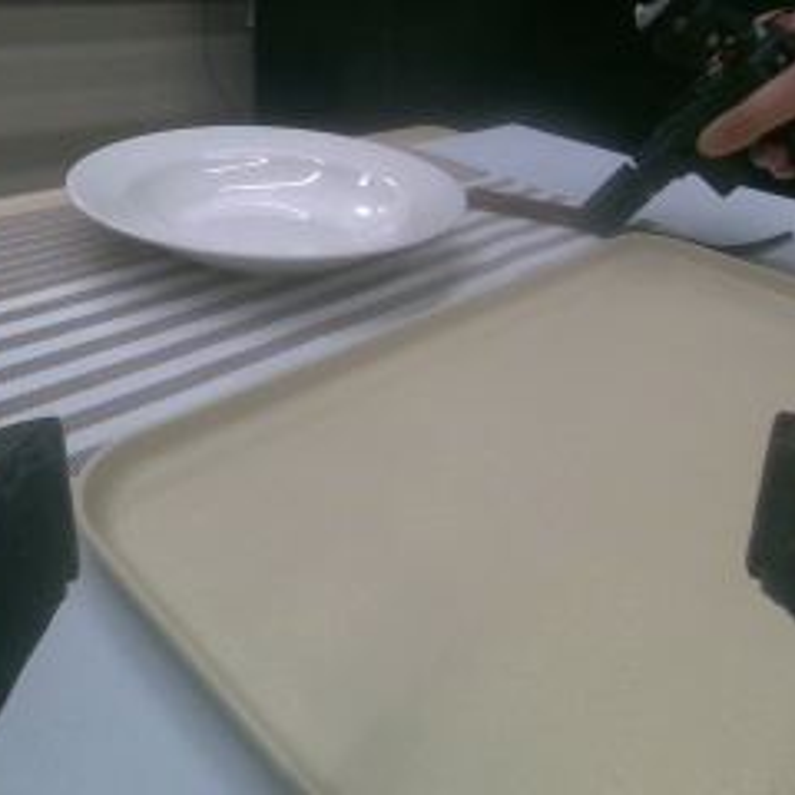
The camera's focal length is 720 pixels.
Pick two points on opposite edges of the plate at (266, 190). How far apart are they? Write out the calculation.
True span ≈ 20.1 cm
Edges: (74, 200), (465, 200)
Apparent span = 465 - 74 = 391 px
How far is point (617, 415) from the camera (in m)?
0.28
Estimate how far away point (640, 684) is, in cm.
18.1
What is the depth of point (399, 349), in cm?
30.9
